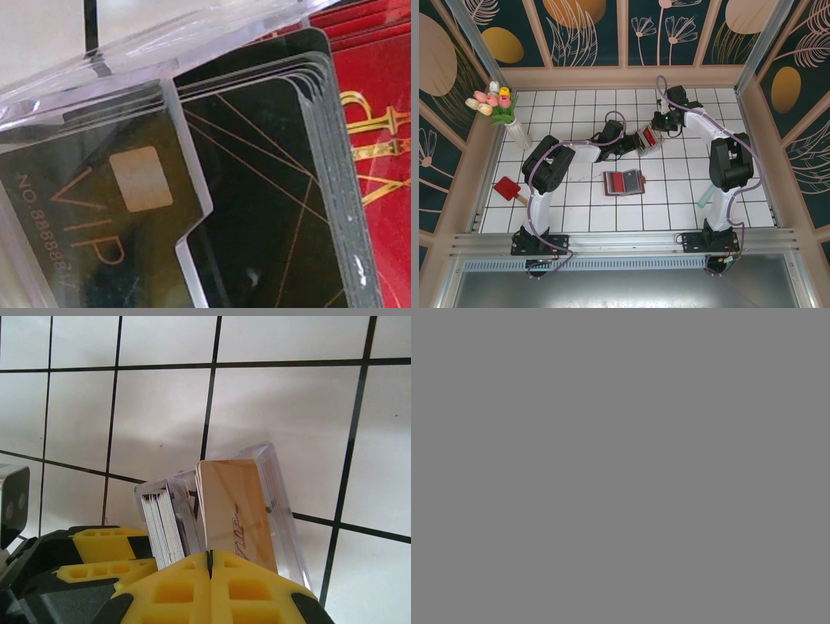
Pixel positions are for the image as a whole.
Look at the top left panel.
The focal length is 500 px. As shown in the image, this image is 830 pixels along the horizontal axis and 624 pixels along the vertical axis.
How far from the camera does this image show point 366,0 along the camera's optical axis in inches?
4.33

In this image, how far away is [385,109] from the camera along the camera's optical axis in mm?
109

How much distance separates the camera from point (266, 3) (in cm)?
17.7

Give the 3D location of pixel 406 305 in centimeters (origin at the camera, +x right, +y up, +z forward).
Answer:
(4.6, -3.5, 11.9)

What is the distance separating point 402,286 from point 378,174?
2.7cm

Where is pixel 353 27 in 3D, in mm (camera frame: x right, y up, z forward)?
(31, 26, 109)

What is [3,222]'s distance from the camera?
9.4cm

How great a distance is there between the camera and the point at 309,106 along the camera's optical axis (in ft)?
0.257

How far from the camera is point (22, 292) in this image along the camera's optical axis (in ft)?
0.327

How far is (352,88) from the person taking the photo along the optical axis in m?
0.111

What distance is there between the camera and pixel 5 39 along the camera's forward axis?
9.9 centimetres
